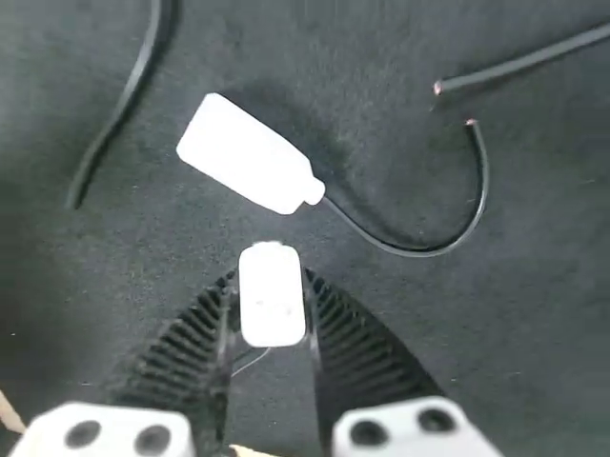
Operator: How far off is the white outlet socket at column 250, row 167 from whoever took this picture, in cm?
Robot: Around 15.6 centimetres.
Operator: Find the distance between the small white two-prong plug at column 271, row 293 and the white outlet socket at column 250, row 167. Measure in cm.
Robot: Around 5.7 centimetres.
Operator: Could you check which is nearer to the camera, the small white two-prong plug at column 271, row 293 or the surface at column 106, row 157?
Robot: The small white two-prong plug at column 271, row 293.
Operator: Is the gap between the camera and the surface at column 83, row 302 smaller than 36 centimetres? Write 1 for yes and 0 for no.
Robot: 1
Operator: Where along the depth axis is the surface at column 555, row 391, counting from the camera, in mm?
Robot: Around 238 millimetres.
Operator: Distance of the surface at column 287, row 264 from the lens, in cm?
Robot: Around 11.7 centimetres.
